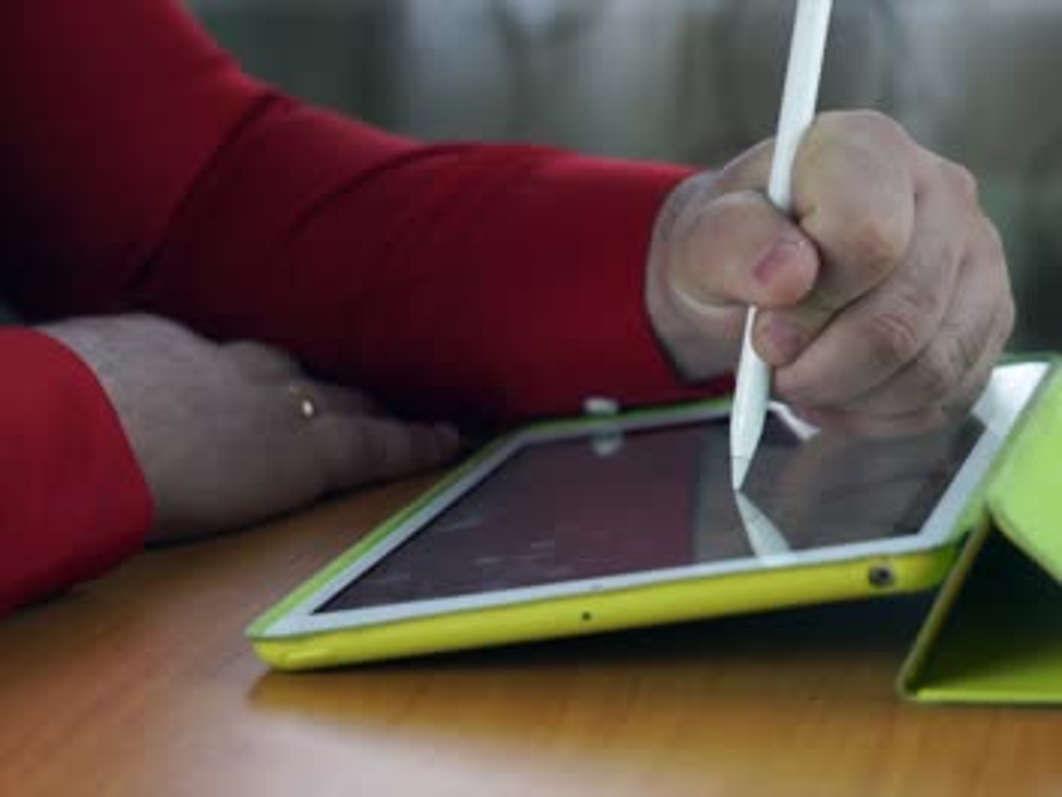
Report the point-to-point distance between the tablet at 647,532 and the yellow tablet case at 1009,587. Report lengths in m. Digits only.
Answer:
0.09
